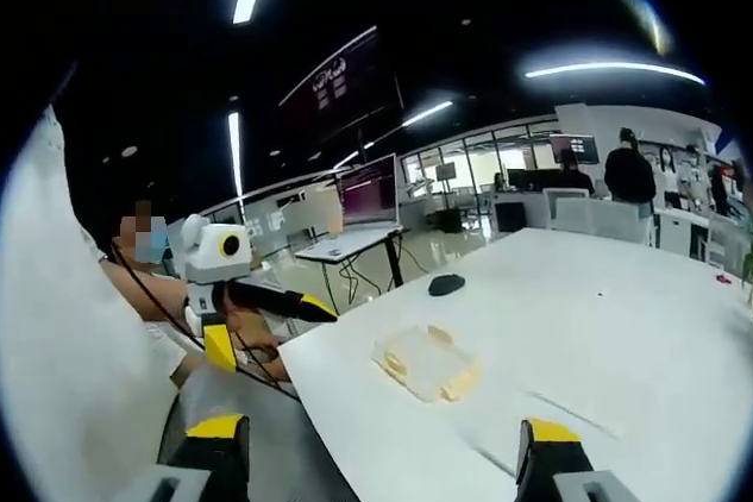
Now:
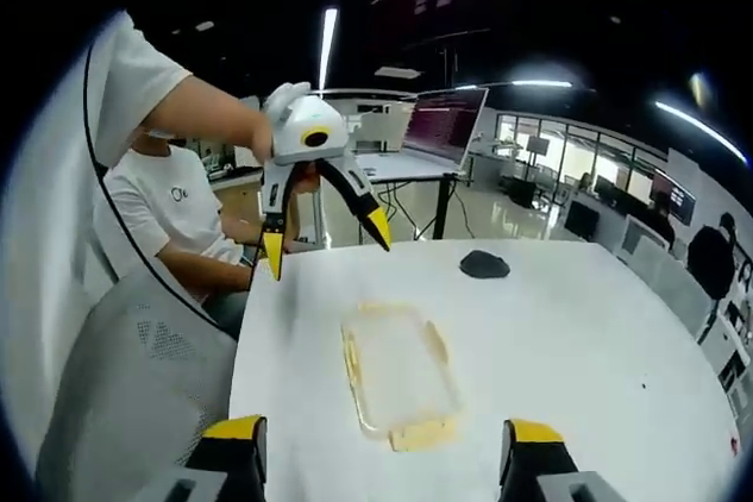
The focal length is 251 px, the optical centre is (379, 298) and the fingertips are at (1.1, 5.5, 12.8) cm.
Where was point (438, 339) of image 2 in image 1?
[440, 332]
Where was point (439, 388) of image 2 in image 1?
[455, 357]
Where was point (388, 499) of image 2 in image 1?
[464, 426]
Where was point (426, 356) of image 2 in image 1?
[437, 346]
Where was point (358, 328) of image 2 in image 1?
[389, 348]
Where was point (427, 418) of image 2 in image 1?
[457, 373]
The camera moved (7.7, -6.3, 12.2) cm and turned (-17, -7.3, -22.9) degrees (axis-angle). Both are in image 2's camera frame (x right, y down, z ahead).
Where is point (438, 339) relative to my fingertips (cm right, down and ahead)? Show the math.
Match in image 1: (440, 332)
Lens distortion: small
Without the rotation = (440, 332) rotated by (17, 7.3, 22.9) degrees = (470, 287)
Shift in y = 287 - 339 = -52 px
Pixels from centre = 287 - 298 = -11 px
Depth = (focal length × move down - pixels from centre × move ahead) / shift = (251 × (-6.3) - (-11) × 12.2) / (-52) = (-1581.3 - (-134.2)) / (-52) = -1447.1 / (-52) = 27.8 cm
Right of the camera ≈ 6.7 cm
Down from the camera ≈ 4.7 cm
Offset = (right, down, depth) - fingertips = (6.7, 4.7, 27.8) - (1.1, 5.5, 12.8) = (5.6, -0.8, 15.0) cm
Would the fingertips close on that exact spot? no
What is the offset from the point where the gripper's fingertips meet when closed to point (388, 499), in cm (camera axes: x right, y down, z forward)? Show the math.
Match in image 1: (464, 426)
Lens distortion: too large to triangulate
Depth ≈ 16.6 cm
Right of the camera ≈ 0.8 cm
Down from the camera ≈ 17.3 cm
Offset = (right, down, depth) - fingertips = (0.8, 17.3, 16.6) - (1.1, 5.5, 12.8) = (-0.3, 11.8, 3.8) cm
Would the fingertips close on that exact spot? no
